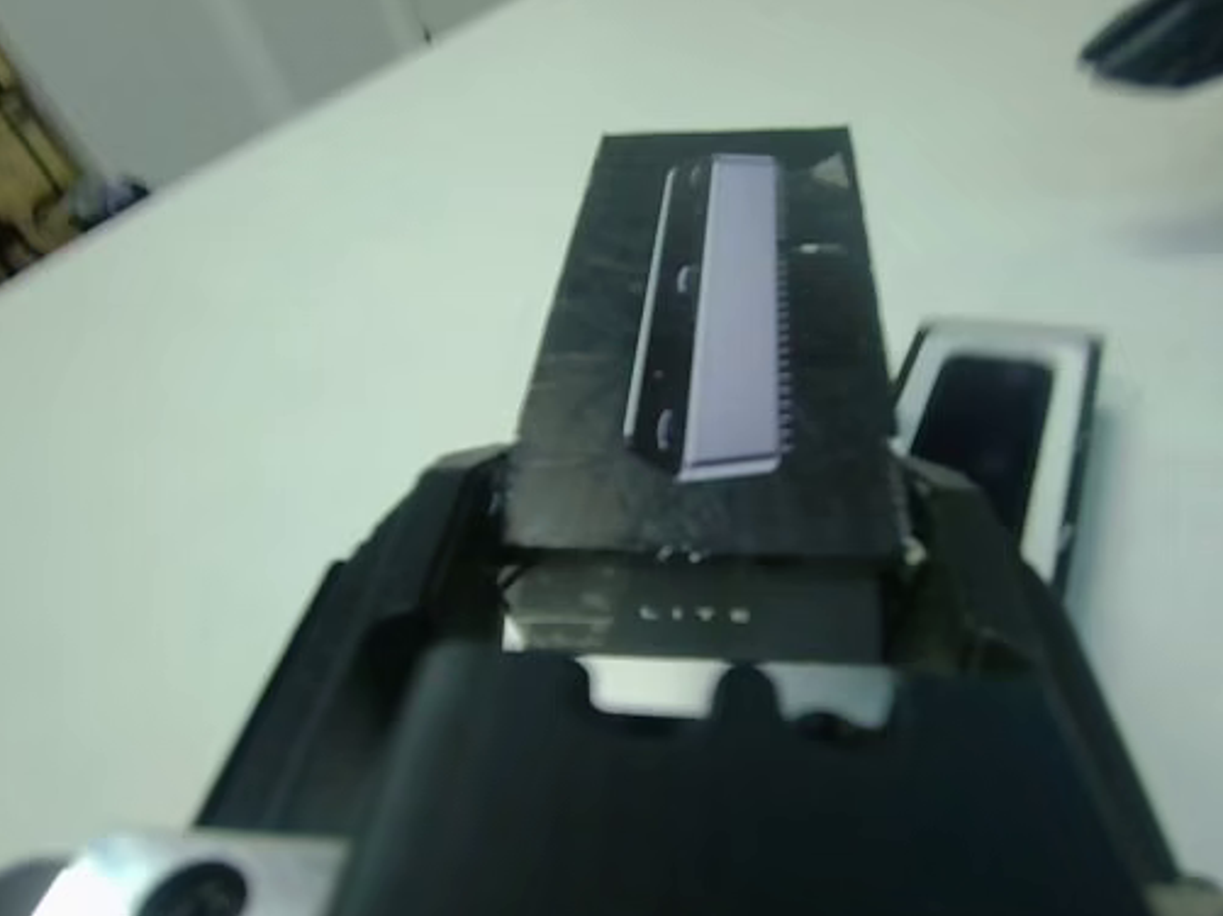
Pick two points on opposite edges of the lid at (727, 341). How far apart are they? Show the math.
Physical span ≈ 5.3 cm
Edge pixels: (544, 337), (880, 346)
Span in pixels = √((880 - 544)² + (346 - 337)²) = 336 px
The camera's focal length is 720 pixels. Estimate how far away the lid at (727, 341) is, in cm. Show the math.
Distance = focal length · physical span / span in pixels = 720 · 5.3 / 336 = 11.4 cm
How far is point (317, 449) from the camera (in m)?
0.263
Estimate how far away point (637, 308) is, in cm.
11.9
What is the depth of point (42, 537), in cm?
25.5
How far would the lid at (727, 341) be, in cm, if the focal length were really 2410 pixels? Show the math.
Distance = focal length · physical span / span in pixels = 2410 · 5.3 / 336 = 38.0 cm
